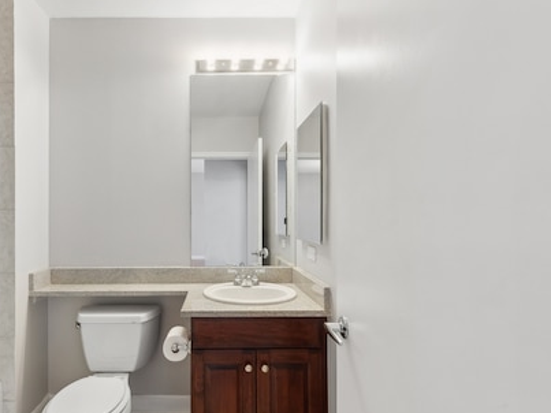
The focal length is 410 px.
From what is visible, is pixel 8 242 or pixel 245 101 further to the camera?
pixel 245 101

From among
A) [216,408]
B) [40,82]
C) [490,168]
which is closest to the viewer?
[490,168]

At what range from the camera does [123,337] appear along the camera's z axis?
2.21m

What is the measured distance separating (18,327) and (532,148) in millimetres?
2368

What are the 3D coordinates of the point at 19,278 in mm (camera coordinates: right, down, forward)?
(-1382, 388, 2046)

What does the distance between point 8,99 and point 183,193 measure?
111cm

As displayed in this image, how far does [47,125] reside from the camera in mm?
2403

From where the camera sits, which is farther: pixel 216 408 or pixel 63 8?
pixel 63 8

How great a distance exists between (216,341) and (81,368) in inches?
46.4

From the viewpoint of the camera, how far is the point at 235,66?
2591mm

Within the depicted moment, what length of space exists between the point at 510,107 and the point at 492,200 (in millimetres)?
110

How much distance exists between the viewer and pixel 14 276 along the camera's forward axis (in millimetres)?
2003

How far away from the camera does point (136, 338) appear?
2.23 metres

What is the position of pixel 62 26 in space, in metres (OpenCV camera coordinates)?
(-1.34, -1.13, 2.44)

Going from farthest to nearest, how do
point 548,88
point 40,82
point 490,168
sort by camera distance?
point 40,82, point 490,168, point 548,88

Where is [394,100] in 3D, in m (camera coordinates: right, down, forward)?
(0.21, -0.19, 0.80)

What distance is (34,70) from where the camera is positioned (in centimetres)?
224

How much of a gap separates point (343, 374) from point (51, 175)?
2156 mm

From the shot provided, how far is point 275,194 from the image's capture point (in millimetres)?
2553

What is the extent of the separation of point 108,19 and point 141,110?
1.98 feet

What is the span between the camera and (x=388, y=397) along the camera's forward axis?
0.81 meters

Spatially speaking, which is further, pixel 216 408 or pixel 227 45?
pixel 227 45

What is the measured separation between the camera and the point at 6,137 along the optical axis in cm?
201
